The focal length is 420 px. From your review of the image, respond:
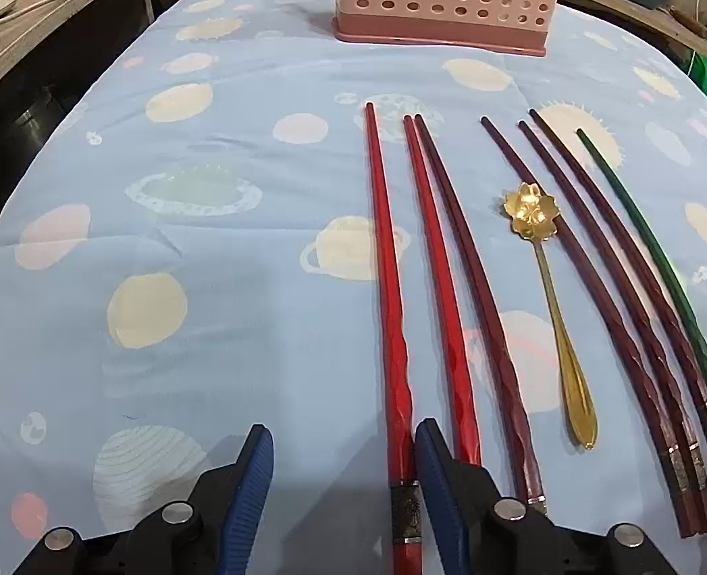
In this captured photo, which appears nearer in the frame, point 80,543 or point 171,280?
point 80,543

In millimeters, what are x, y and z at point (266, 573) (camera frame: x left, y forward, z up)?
(26, 101, -85)

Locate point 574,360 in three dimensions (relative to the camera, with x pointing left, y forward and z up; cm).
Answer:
(-8.6, 14.2, -2.6)

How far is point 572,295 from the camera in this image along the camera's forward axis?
0.160 meters

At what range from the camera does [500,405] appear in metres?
0.133

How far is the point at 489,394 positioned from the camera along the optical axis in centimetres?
13.5

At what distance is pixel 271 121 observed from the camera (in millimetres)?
216

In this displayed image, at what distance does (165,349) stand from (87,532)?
74mm

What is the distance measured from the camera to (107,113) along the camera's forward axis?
9.00 inches

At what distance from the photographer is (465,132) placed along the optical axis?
0.711 feet

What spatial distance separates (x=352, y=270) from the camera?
162 millimetres

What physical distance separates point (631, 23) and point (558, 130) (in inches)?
24.78

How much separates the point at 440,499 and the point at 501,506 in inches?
0.71

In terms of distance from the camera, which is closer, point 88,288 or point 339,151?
point 88,288

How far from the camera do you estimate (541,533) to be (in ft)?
0.209

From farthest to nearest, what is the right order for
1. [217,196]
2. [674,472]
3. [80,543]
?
1. [217,196]
2. [674,472]
3. [80,543]

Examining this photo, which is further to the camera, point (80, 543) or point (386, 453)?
point (386, 453)

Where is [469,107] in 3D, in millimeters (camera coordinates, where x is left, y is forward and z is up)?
(-71, 232, 112)

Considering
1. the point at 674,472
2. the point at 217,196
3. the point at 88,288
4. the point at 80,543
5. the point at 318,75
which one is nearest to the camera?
the point at 80,543

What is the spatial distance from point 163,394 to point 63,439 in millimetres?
46

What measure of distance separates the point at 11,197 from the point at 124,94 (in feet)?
0.354

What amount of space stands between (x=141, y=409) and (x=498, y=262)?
0.492 ft

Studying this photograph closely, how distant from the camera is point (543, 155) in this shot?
208mm
